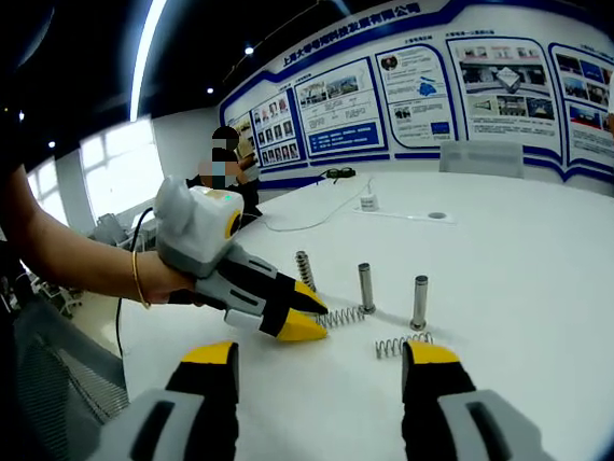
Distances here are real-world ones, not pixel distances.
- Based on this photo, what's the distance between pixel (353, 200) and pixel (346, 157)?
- That's roughly 211.1 cm.
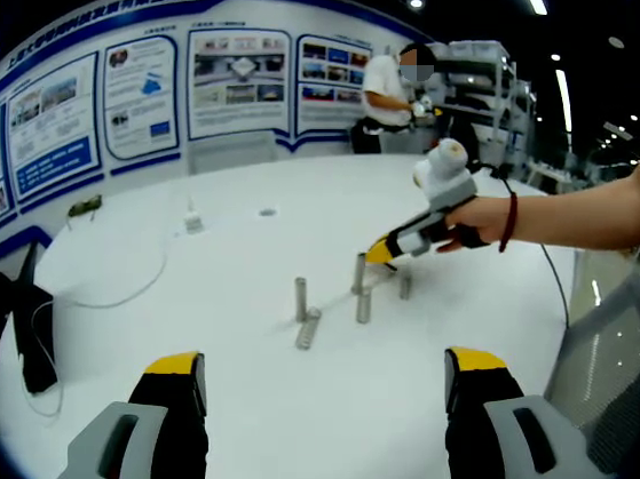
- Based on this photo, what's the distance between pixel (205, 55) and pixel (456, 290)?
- That's roughly 230.2 cm.
